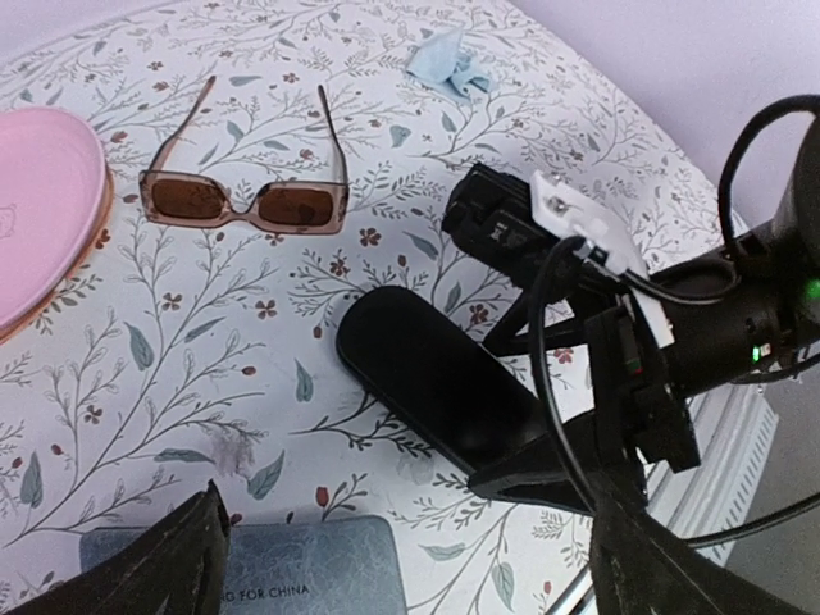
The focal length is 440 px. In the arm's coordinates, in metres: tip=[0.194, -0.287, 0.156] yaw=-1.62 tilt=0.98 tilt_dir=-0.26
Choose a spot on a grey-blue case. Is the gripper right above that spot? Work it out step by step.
Grey-blue case: pixel (331, 566)
Going straight down, the gripper lands at: (337, 520)
Error right in the image ≈ -0.003 m
Error up in the image ≈ -0.023 m
Image right, in the arm's axes = (cos(yaw), sin(yaw)) = (cos(-1.62), sin(-1.62)) = (-0.049, -0.999)
Image up, in the arm's axes = (-sin(yaw), cos(yaw)) = (0.999, -0.049)
Move = error right × image right + error up × image up = -0.003 × (-0.049, -0.999) + (-0.023) × (0.999, -0.049) = (-0.023, 0.004) m
Target = tip + move = (0.194, -0.287) + (-0.023, 0.004) = (0.171, -0.283) m
Length of the move = √((-0.023)² + 0.004²) = 0.023 m
Lined up (within 0.02 m)? 0.023 ≥ 0.02, so no
